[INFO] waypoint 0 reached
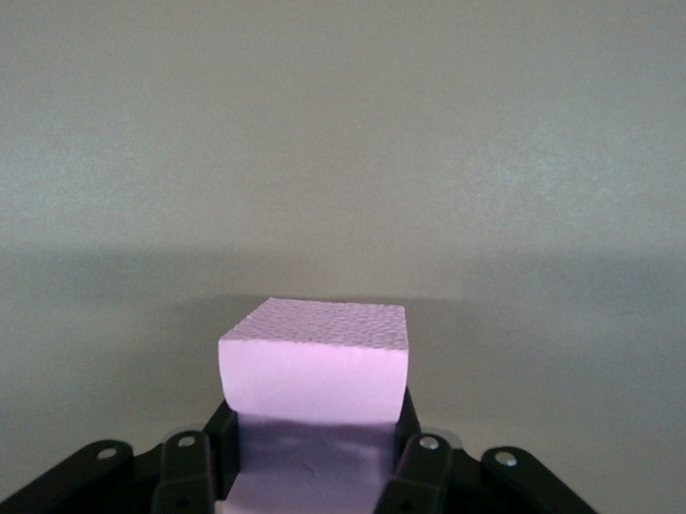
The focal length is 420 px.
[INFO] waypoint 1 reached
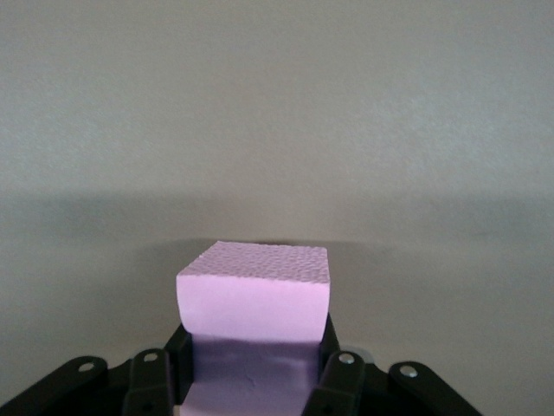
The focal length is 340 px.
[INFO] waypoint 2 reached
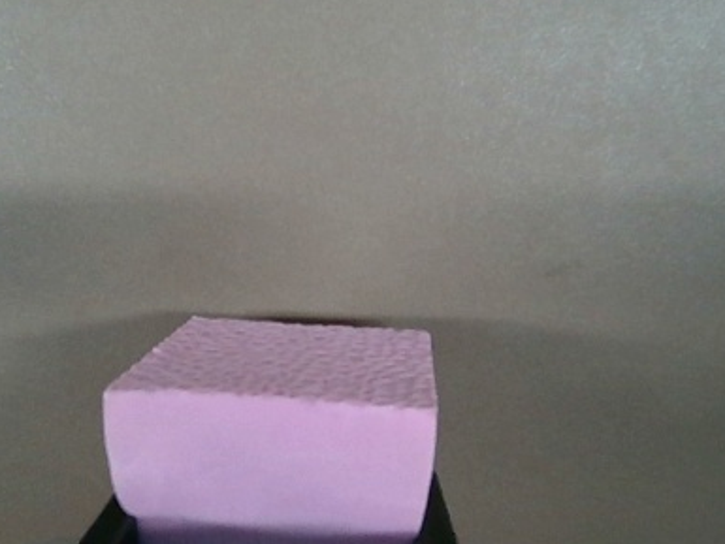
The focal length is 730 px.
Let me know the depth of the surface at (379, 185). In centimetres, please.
20.1
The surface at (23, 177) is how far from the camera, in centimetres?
19.5
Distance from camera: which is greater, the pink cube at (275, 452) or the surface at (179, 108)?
surface at (179, 108)
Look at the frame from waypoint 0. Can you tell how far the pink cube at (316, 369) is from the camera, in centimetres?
12.6
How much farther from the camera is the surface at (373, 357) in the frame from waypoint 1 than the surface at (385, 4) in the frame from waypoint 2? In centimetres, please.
4.0
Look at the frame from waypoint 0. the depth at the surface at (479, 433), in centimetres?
24.6
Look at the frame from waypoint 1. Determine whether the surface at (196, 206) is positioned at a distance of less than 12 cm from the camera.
No
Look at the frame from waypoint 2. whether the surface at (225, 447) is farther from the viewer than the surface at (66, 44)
No
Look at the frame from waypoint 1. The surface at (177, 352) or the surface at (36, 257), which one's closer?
surface at (177, 352)
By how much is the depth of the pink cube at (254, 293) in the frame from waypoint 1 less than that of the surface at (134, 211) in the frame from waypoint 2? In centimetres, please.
7.7
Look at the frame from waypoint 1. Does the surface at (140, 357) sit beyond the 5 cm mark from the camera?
Yes
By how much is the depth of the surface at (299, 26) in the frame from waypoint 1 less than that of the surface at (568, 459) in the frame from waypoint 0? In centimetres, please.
3.9
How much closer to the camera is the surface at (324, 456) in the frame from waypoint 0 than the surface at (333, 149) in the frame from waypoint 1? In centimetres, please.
8.5
